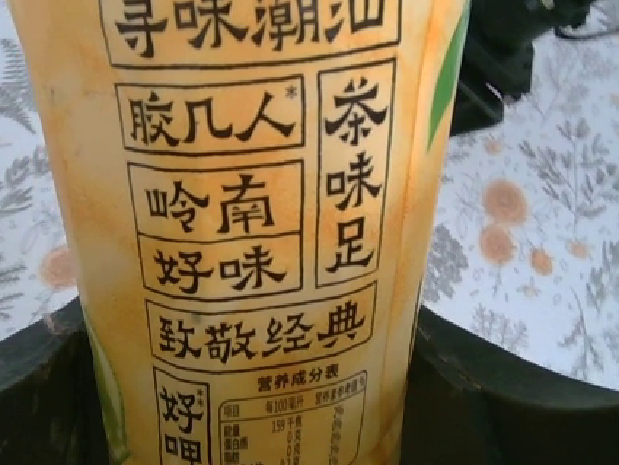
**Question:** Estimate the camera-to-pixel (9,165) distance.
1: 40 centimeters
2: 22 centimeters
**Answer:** 1

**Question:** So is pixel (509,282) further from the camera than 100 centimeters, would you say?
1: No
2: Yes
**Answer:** 1

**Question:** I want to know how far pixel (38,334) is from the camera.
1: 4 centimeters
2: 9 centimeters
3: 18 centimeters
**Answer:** 2

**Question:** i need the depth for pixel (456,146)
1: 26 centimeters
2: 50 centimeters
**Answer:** 2

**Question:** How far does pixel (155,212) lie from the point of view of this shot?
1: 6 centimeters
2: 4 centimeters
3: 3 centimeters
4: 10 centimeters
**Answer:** 1

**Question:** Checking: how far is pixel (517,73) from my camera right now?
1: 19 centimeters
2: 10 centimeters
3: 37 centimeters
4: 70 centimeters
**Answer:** 3

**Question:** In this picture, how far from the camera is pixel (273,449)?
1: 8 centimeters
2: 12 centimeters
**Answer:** 1

